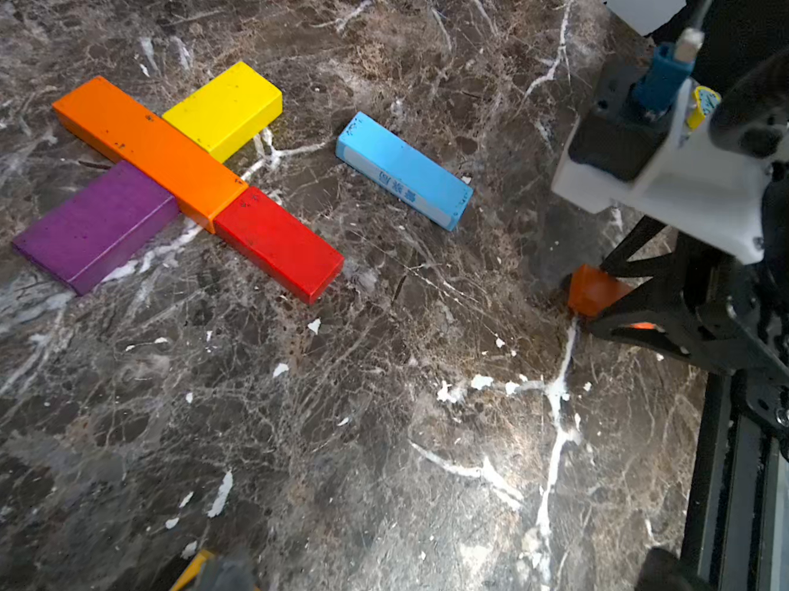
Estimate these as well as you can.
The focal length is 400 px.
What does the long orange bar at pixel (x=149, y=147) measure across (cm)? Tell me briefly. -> The long orange bar at pixel (x=149, y=147) measures 2.9 centimetres across.
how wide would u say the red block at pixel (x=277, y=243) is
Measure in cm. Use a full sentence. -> In reality, the red block at pixel (x=277, y=243) is 3.1 centimetres wide.
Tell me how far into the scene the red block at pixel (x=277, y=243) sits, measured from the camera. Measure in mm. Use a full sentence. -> Measured from the camera, the red block at pixel (x=277, y=243) is 206 millimetres away.
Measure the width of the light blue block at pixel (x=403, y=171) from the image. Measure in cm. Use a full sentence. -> A gripper closing on the light blue block at pixel (x=403, y=171) needs an opening of about 3.2 centimetres.
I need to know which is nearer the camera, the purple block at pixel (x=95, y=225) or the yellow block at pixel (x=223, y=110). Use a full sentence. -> Comparing the purple block at pixel (x=95, y=225) with the yellow block at pixel (x=223, y=110), the nearer to the camera is the purple block.
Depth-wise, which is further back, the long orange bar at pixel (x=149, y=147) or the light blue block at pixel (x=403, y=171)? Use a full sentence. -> Measured from the camera, the farther of the long orange bar at pixel (x=149, y=147) and the light blue block at pixel (x=403, y=171) is the light blue block.
